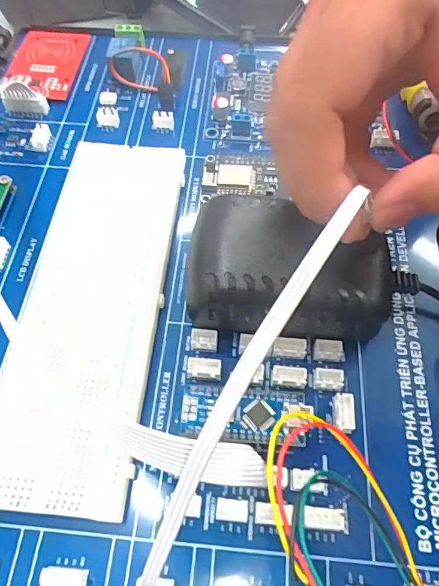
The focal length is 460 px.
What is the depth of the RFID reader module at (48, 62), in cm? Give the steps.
Edges: (78, 33), (49, 100)
Actual size ≈ 4.4 cm
Size in pixels = √((78 − 49)² + (100 − 33)²) = 73 px
Distance from the camera = focal length × actual size ÷ size in pixels = 460 × 4.4 ÷ 73 = 27.7 cm
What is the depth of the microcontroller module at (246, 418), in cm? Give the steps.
Edges: (181, 404), (312, 413)
Actual size ≈ 4.8 cm
Size in pixels = √((312 − 181)² + (413 − 404)²) = 131 px
Distance from the camera = focal length × actual size ÷ size in pixels = 460 × 4.8 ÷ 131 = 16.9 cm
